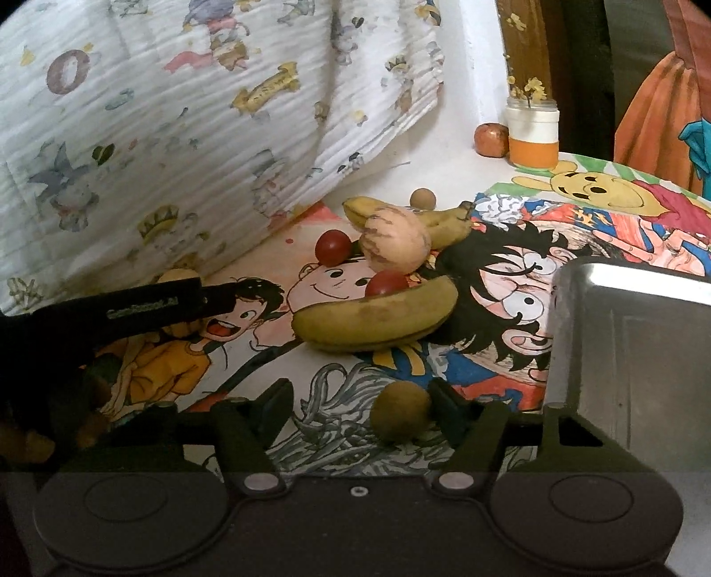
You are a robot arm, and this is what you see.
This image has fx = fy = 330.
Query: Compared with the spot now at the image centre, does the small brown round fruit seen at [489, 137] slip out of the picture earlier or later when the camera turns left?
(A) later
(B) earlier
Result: (B)
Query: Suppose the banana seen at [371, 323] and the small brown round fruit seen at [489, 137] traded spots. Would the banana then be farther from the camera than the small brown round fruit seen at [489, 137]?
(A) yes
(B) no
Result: (A)
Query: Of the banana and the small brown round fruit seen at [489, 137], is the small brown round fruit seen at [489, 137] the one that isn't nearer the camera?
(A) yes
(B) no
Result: (A)
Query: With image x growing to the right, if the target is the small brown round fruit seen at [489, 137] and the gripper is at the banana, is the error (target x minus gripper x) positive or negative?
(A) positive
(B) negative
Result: (A)
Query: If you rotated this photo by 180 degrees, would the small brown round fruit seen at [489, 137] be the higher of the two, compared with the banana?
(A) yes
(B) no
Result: (B)
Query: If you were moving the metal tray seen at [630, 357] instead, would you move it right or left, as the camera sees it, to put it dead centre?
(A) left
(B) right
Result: (A)
